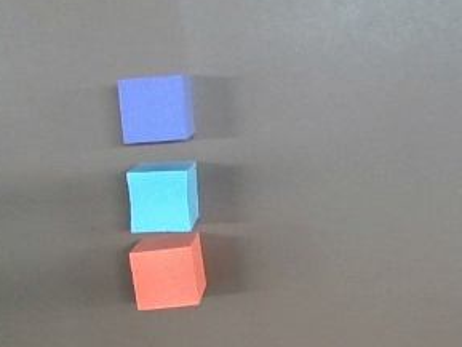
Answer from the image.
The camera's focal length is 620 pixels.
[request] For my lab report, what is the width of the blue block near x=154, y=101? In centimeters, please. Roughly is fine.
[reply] 7 cm
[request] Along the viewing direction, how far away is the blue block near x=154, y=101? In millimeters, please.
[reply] 570 mm
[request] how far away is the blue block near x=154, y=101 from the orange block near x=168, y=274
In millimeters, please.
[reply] 167 mm
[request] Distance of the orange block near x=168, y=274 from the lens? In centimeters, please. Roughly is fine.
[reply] 60 cm
